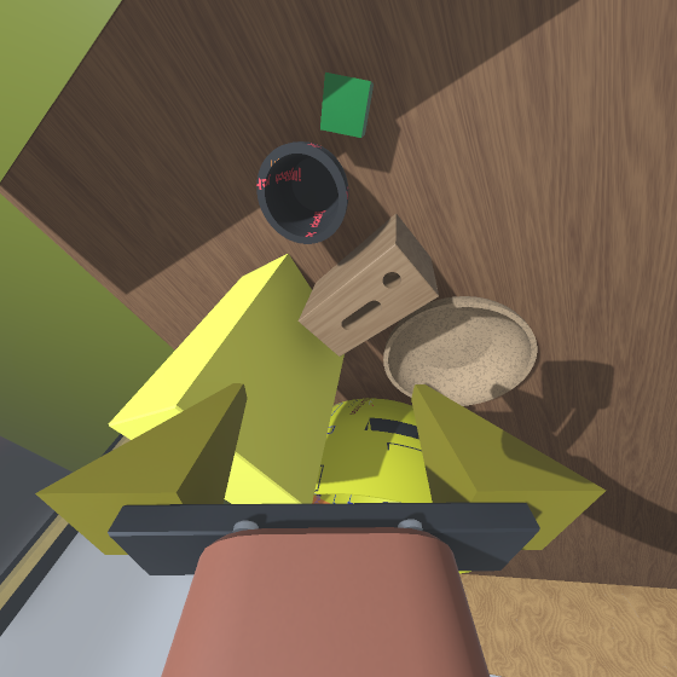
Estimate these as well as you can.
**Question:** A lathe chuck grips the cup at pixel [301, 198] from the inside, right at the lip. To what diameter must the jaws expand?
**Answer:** About 4 cm.

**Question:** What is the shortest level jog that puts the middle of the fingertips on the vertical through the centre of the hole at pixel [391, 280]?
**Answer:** About 2 cm.

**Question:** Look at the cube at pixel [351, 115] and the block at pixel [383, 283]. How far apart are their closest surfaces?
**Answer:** About 5 cm.

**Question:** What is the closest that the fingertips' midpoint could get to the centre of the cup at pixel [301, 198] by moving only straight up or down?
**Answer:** About 6 cm.

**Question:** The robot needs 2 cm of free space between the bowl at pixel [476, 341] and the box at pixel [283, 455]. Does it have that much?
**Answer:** Yep.

